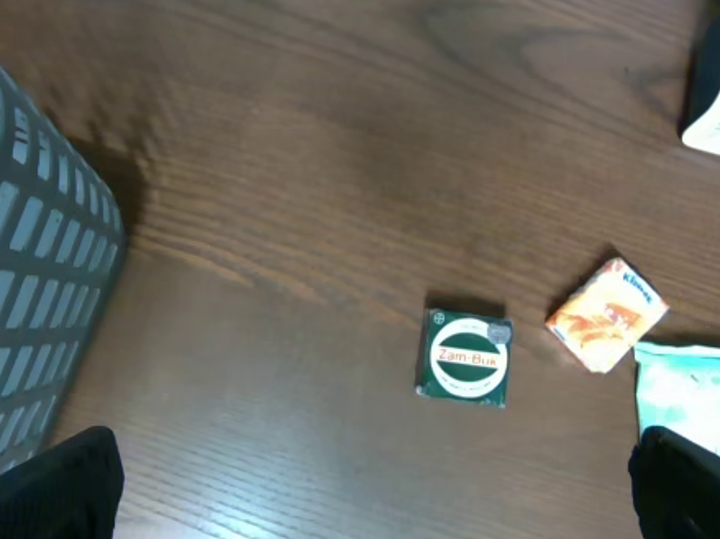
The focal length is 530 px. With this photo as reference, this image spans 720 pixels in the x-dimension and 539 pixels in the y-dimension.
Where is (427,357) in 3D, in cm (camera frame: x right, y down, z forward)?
(4.8, 6.4, 38.3)

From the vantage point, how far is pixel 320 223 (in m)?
0.418

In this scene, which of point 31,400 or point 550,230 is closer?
point 31,400

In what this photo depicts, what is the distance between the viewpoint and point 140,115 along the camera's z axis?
425 mm

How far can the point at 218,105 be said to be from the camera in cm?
42.8

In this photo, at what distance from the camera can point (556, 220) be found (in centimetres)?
42.6

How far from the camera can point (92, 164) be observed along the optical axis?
1.365 ft

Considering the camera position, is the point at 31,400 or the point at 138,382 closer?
the point at 31,400

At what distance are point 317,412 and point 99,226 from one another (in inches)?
7.74

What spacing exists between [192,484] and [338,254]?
0.653 feet

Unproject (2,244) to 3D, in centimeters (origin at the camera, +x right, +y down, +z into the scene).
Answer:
(-15.5, -1.1, 23.2)

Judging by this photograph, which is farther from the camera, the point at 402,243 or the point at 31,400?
the point at 402,243

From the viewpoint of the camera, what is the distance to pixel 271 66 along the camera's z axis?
0.435 metres

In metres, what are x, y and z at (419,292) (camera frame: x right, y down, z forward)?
(0.046, 0.018, 0.413)

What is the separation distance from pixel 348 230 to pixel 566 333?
18.2cm

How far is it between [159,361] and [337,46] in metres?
0.287

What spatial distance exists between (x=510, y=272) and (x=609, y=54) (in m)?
0.211

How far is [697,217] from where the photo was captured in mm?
431

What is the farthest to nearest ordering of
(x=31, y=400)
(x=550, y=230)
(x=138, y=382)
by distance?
1. (x=550, y=230)
2. (x=138, y=382)
3. (x=31, y=400)

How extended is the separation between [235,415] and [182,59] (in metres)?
0.285

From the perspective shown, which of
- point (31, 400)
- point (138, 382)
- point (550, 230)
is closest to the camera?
point (31, 400)

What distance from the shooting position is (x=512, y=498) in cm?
39.4

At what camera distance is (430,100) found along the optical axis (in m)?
0.436
